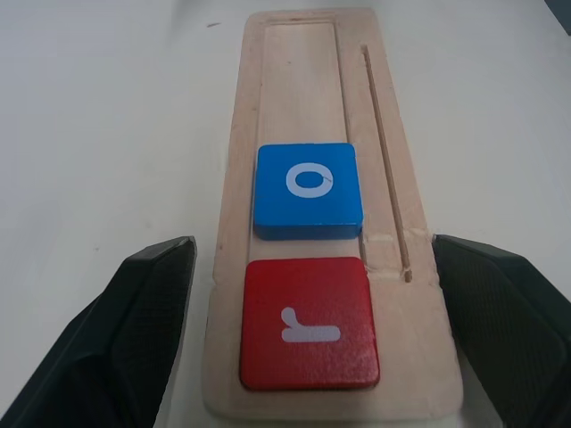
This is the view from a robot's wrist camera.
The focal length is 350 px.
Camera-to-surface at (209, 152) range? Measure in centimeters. 13.6
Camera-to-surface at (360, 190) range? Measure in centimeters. 10.7
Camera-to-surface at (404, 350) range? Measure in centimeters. 7.8
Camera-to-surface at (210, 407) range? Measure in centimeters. 7.4
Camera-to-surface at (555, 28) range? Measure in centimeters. 16.7
